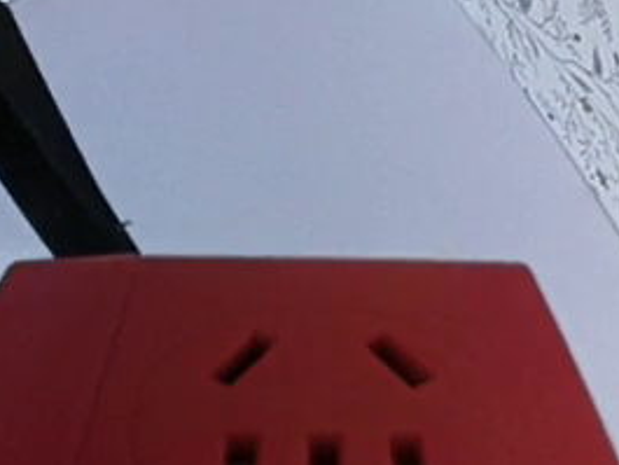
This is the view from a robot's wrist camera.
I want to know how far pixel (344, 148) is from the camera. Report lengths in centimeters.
roughly 72.8 cm
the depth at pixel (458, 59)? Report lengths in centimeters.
roughly 73.4 cm
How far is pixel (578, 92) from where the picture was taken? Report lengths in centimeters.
roughly 58.6 cm
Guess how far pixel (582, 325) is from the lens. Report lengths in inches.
roughly 24.9 in
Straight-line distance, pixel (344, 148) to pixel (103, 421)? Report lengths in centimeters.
roughly 67.7 cm
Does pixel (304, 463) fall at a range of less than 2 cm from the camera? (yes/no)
no
